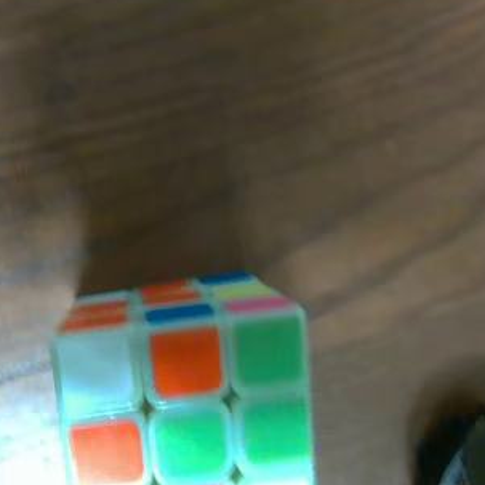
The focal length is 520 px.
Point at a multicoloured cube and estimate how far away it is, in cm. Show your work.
Position in the image: (181, 352)
Endpoints: (61, 420), (309, 408)
Span in pixels = sqrt((309 - 61)^2 + (420 - 408)^2) = 248 px
Real span: about 5.4 cm
Distance from the camera = focal length * real span / span in pixels = 520 * 5.4 / 248 = 11.3 cm
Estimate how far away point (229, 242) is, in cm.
16.9
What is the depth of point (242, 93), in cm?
16.5
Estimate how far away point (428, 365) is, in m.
0.183
